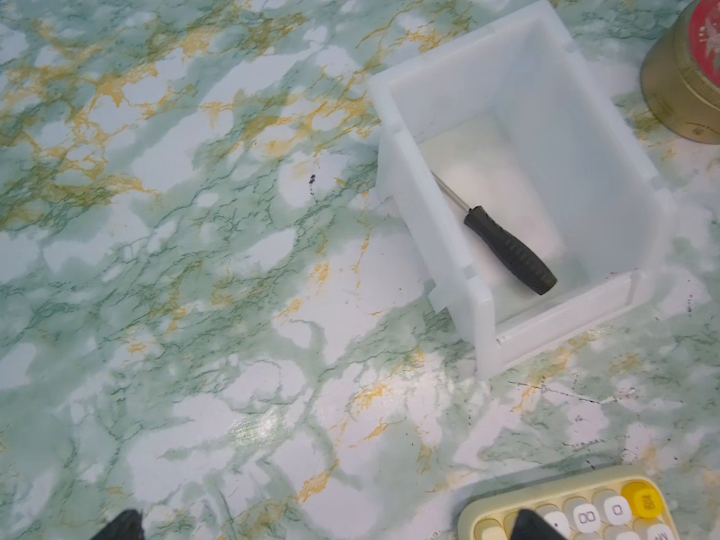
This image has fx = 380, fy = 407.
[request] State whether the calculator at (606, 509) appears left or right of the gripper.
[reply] Right.
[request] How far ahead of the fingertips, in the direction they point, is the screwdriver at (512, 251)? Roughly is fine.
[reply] 19cm.
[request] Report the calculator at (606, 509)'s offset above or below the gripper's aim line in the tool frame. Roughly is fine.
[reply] 11cm down.
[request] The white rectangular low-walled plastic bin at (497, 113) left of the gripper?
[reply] No.
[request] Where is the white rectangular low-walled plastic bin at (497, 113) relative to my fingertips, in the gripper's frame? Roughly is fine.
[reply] 14cm right, 9cm up and 27cm forward.
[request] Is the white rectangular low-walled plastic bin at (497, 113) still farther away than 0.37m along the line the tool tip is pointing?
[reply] No.
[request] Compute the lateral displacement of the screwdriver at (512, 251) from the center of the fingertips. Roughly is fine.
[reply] 14cm right.
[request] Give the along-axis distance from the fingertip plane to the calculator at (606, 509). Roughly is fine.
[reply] 9cm.
